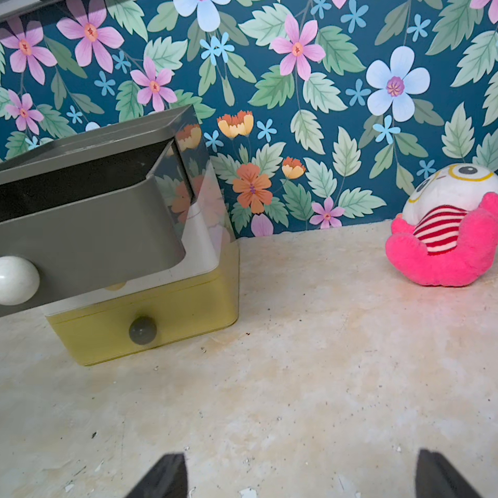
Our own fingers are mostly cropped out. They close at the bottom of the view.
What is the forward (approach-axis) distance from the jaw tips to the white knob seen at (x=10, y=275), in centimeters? 12.6cm
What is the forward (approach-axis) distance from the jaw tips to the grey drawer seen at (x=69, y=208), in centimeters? 14.7cm
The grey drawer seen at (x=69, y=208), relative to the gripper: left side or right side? Left
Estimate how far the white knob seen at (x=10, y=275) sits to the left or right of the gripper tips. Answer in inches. Left by 6.9in
